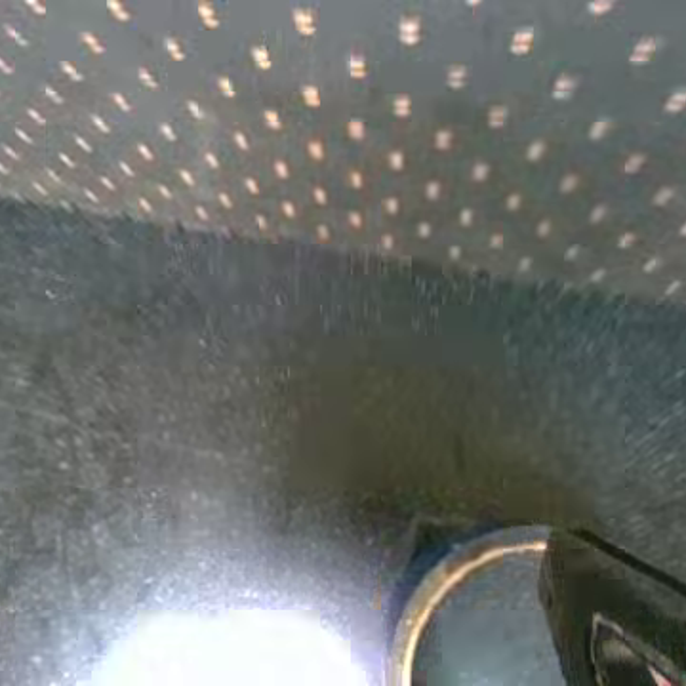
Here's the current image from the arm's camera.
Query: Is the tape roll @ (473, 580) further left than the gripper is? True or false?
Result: False.
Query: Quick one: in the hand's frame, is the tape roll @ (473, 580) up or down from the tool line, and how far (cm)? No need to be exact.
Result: Down 10 centimeters.
